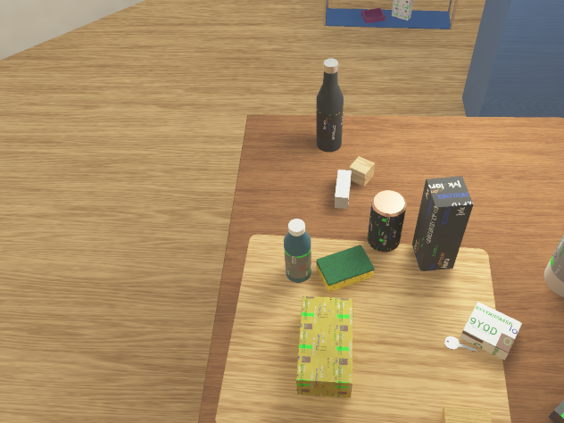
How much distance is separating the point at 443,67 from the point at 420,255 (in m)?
1.733

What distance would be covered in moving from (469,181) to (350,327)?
491mm

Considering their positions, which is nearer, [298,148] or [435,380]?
[435,380]

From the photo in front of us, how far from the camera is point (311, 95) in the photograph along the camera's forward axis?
2.531 m

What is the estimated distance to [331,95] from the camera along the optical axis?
1247mm

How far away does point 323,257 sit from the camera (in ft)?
3.724

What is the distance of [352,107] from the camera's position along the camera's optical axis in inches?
97.20

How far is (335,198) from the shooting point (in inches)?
48.44

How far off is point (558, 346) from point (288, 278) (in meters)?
0.501

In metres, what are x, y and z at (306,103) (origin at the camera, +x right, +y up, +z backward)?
(0.107, 0.470, -2.502)

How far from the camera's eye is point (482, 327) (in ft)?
3.357

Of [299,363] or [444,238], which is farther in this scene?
[444,238]

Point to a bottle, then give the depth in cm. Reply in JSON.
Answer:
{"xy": [297, 252], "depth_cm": 105.6}

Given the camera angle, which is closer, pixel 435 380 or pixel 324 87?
pixel 435 380

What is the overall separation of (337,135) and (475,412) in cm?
66.5

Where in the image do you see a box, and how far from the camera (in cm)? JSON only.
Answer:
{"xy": [491, 330], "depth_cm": 101.9}

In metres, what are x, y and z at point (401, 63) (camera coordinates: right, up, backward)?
(0.547, 0.677, -2.649)

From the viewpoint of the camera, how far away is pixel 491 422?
3.030 feet

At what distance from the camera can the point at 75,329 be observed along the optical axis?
1839mm
